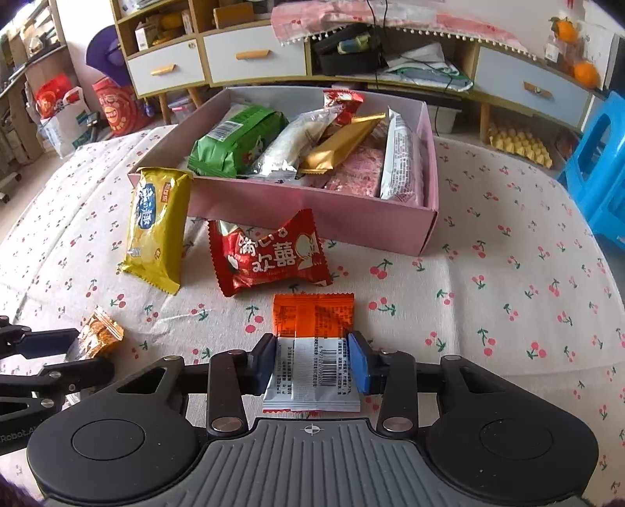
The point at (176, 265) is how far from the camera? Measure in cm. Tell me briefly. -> 19.3 cm.
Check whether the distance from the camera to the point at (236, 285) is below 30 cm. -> Yes.
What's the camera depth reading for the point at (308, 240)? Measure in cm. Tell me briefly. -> I'd say 18.6 cm.
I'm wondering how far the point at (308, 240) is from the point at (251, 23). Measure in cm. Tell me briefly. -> My estimate is 94.3 cm.
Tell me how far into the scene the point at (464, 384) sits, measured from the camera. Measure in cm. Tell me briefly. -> It's 6.8 cm away.
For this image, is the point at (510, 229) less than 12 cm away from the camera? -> No.
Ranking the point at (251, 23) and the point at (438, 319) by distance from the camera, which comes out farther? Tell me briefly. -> The point at (251, 23), it's more distant.
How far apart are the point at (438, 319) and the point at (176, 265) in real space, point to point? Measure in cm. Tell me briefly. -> Looks like 18.2 cm.
